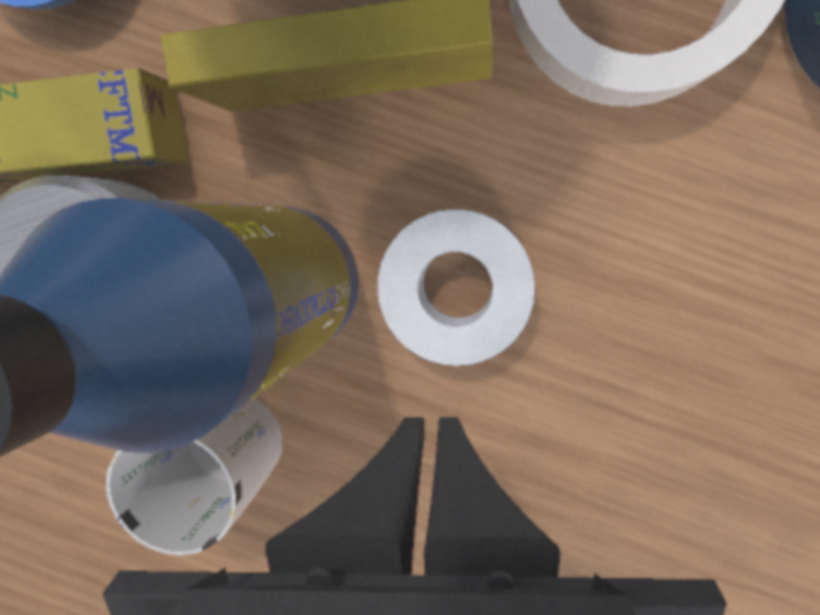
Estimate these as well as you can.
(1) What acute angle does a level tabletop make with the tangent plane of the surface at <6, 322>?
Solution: approx. 90°
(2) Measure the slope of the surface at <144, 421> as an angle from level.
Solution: approx. 55°
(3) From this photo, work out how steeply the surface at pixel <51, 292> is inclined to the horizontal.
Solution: approx. 55°
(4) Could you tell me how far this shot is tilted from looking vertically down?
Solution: approx. 14°
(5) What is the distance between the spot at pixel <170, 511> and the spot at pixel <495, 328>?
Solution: approx. 17 cm
